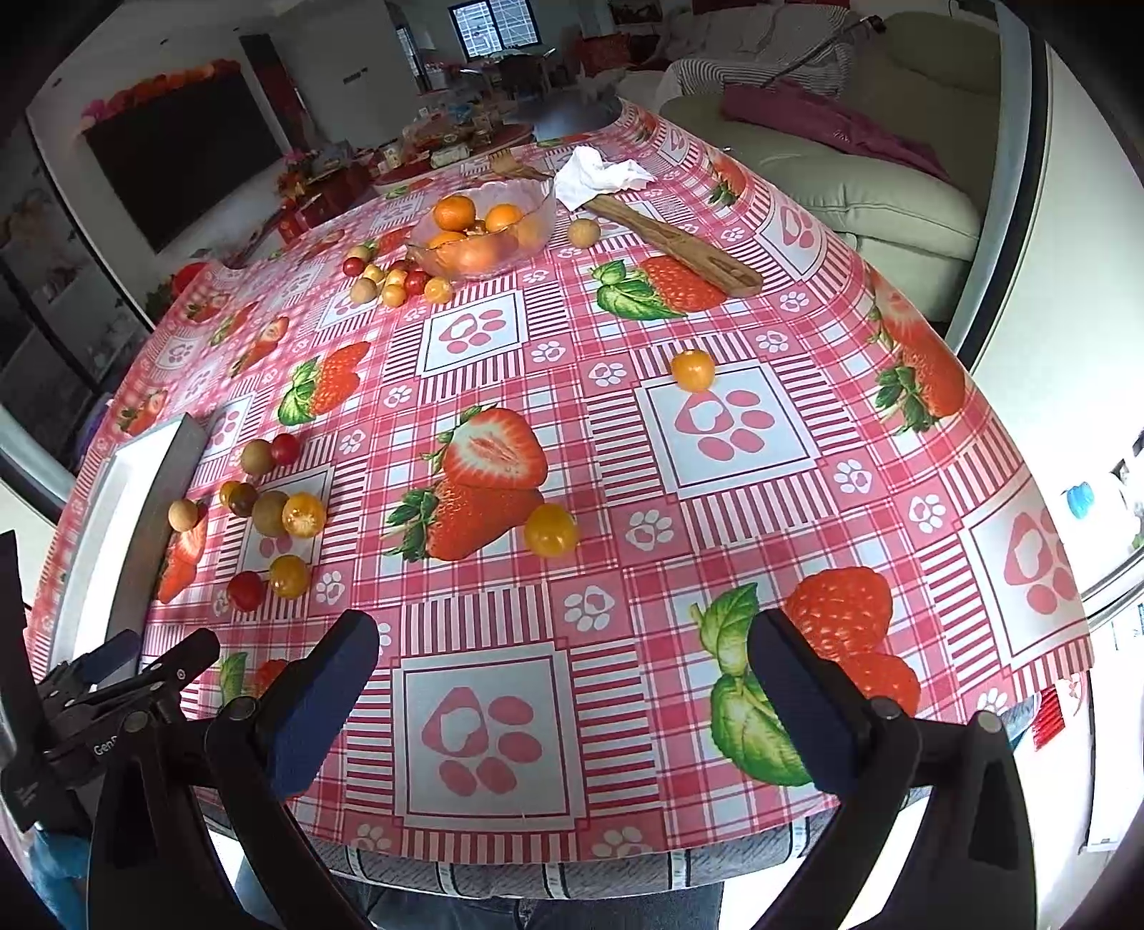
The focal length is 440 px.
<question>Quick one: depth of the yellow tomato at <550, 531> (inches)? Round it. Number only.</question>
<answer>7</answer>
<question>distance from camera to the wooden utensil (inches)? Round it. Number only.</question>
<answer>9</answer>
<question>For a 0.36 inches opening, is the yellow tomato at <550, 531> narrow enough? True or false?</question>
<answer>False</answer>
